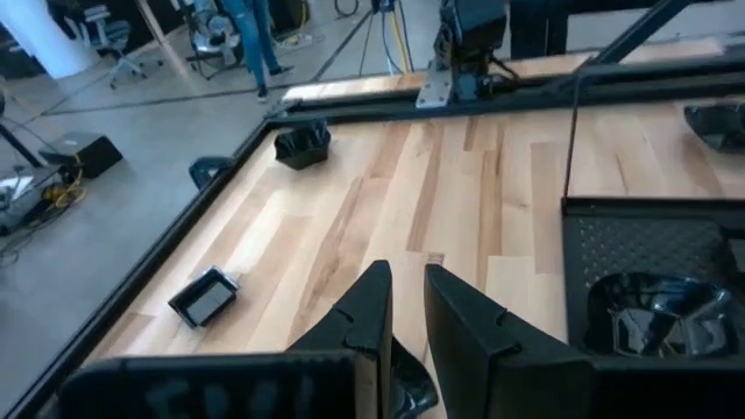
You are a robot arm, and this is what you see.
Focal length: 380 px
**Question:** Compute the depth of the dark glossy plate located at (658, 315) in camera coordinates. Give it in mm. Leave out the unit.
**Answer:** 287

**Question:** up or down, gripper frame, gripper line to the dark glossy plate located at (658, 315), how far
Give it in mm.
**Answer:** 117 down

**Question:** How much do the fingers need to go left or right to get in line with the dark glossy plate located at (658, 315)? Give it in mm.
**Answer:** 207 to the right

